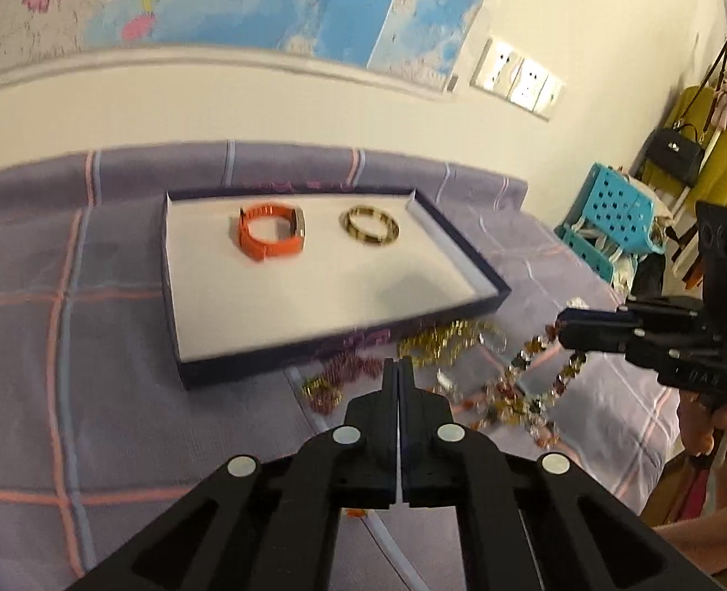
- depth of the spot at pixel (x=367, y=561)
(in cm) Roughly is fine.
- 14 cm.
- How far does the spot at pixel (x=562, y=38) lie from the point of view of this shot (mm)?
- 397 mm.
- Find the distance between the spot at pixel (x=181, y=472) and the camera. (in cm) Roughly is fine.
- 15 cm.
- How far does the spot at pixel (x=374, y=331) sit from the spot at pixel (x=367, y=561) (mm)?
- 151 mm.
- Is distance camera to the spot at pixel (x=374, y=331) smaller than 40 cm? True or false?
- True.
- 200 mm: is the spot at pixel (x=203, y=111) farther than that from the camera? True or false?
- True.
